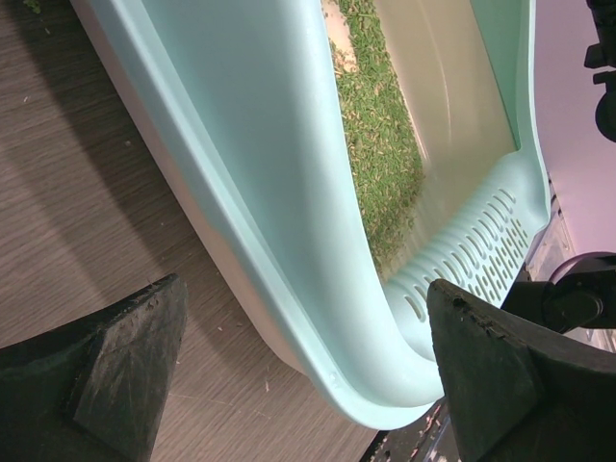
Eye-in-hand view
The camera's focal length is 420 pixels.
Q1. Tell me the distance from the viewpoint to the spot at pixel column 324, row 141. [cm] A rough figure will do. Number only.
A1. 16

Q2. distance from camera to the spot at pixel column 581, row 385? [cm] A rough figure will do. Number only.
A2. 6

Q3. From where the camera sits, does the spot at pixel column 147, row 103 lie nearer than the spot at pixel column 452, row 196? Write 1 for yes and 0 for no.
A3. 1

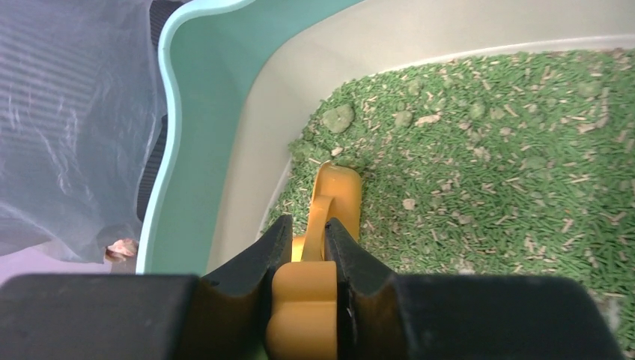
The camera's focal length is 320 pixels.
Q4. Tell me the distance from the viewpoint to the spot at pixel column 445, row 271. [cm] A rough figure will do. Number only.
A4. 22

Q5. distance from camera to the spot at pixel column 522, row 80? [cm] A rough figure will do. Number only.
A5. 21

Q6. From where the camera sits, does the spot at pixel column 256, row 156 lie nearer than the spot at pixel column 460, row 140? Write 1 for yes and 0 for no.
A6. 0

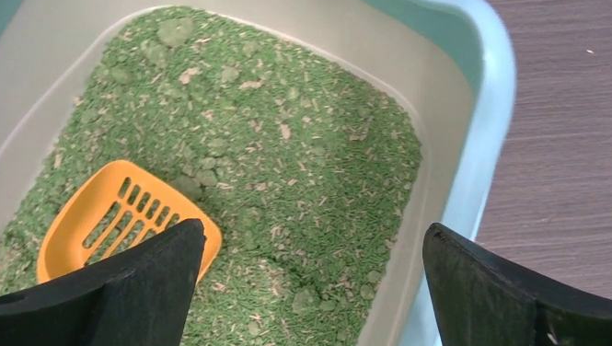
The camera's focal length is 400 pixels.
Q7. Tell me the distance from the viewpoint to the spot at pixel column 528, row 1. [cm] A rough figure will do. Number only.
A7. 36

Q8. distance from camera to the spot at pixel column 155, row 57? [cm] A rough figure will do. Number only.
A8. 32

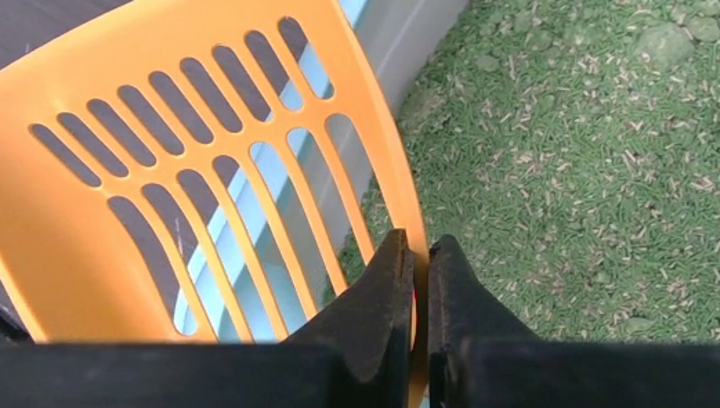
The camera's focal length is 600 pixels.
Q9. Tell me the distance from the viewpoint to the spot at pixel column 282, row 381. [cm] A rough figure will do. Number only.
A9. 3

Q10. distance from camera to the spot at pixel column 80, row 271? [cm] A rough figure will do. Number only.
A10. 17

